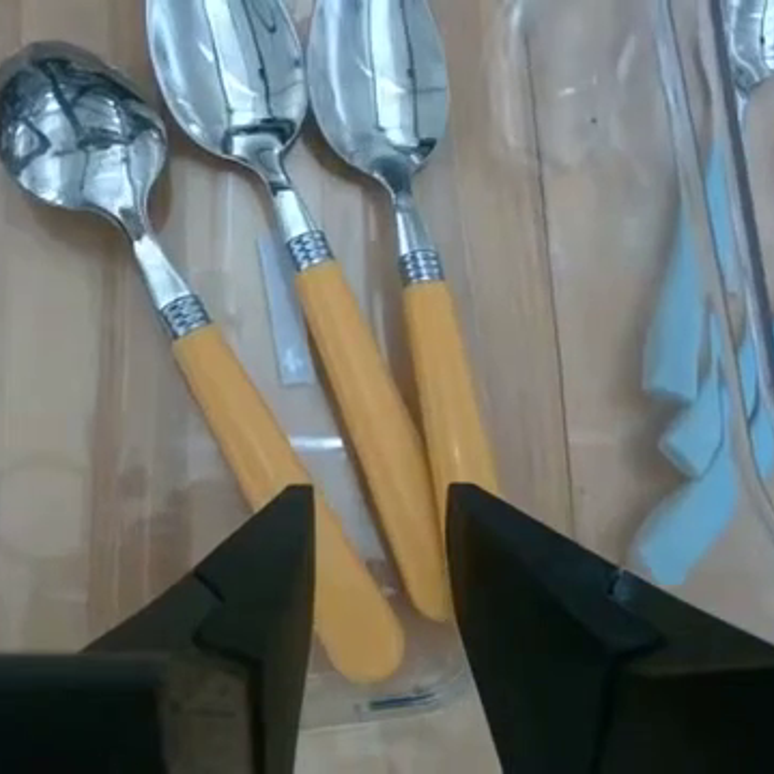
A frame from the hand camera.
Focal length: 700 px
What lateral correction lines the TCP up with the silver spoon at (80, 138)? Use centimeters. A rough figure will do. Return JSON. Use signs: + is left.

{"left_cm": 7}

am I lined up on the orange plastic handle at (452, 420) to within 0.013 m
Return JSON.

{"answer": false}

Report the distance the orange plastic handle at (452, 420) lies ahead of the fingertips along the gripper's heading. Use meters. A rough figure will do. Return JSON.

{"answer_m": 0.07}

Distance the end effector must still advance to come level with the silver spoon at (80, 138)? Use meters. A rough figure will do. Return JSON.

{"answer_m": 0.10}

